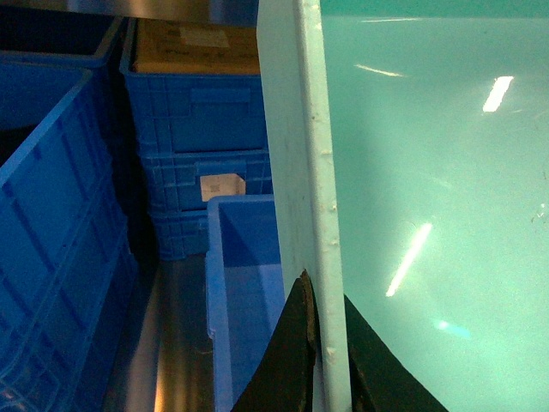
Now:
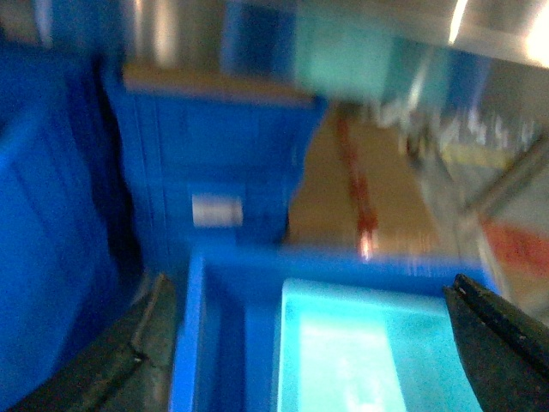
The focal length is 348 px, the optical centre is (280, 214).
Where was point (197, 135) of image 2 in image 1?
[201, 110]
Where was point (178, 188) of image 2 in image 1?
[188, 166]
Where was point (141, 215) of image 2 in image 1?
[156, 197]
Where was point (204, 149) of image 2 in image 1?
[207, 124]
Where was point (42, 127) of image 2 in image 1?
[76, 103]
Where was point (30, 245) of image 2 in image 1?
[71, 202]
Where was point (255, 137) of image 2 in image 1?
[249, 109]
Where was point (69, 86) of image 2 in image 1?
[92, 78]
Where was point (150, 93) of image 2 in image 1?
[160, 74]
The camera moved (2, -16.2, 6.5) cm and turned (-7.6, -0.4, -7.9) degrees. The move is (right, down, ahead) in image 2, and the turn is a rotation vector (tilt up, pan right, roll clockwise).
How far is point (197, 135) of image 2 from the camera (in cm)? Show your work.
Match in image 1: (201, 110)
Lens distortion: small
Corrected for the turn = (201, 110) rotated by (7.6, 0.4, 7.9) degrees = (219, 47)
Shift in y = 47 - 135 = -88 px
Pixels from centre = 47 - 214 = -167 px
Depth = (focal length * move down - pixels from centre * move ahead) / shift = (348 * (-16.2) - (-167) * 6.5) / (-88) = (-5637.6 - (-1085.5)) / (-88) = -4552.1 / (-88) = 51.7 cm
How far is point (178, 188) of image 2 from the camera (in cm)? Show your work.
Match in image 1: (188, 166)
Lens distortion: small
Corrected for the turn = (188, 166) rotated by (7.6, 0.4, 7.9) degrees = (199, 106)
Shift in y = 106 - 188 = -82 px
Pixels from centre = 106 - 214 = -108 px
Depth = (focal length * move down - pixels from centre * move ahead) / shift = (348 * (-16.2) - (-108) * 6.5) / (-82) = (-5637.6 - (-702)) / (-82) = -4935.6 / (-82) = 60.2 cm
